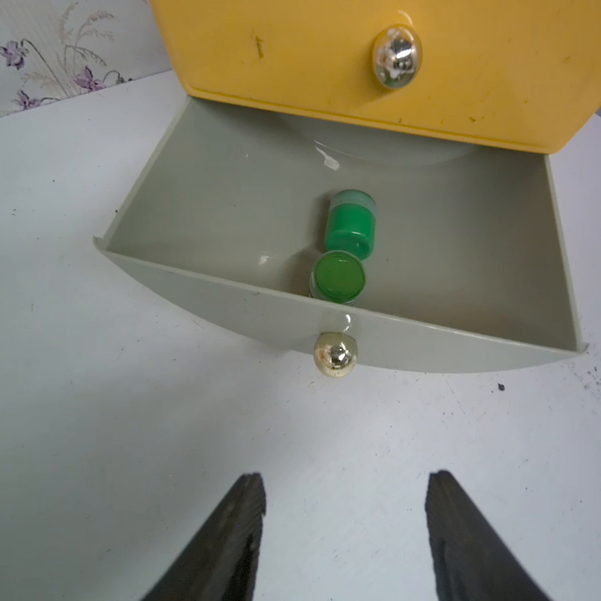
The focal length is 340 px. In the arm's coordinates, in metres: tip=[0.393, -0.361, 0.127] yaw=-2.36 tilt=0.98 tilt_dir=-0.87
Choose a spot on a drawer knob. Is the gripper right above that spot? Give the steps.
Drawer knob: at (395, 55)
Where the gripper would land: (323, 490)
Offset right in the image ~ 0.018 m
Offset up in the image ~ 0.156 m
Image right, in the arm's axes = (cos(yaw), sin(yaw)) = (cos(-2.36), sin(-2.36)) = (-0.710, -0.704)
Image up, in the arm's axes = (-sin(yaw), cos(yaw)) = (0.704, -0.710)
Move = offset right * image right + offset up * image up = 0.018 * (-0.710, -0.704) + 0.156 * (0.704, -0.710) = (0.097, -0.123) m
Goal = tip + move = (0.393, -0.361) + (0.097, -0.123) = (0.490, -0.484) m
Length of the move = sqrt(0.097**2 + (-0.123)**2) = 0.157 m
Lined up (within 0.02 m)? 0.157 >= 0.02, so no
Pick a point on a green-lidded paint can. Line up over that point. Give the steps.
Green-lidded paint can: at (351, 222)
Where the gripper would land: (323, 490)
Offset right in the image ~ 0.012 m
Offset up in the image ~ 0.151 m
Image right, in the arm's axes = (cos(yaw), sin(yaw)) = (cos(-2.36), sin(-2.36)) = (-0.710, -0.704)
Image up, in the arm's axes = (-sin(yaw), cos(yaw)) = (0.704, -0.710)
Move = offset right * image right + offset up * image up = 0.012 * (-0.710, -0.704) + 0.151 * (0.704, -0.710) = (0.098, -0.116) m
Goal = tip + move = (0.393, -0.361) + (0.098, -0.116) = (0.491, -0.477) m
Length of the move = sqrt(0.098**2 + (-0.116)**2) = 0.152 m
Lined up to begin with (within 0.02 m)? 0.152 >= 0.02, so no
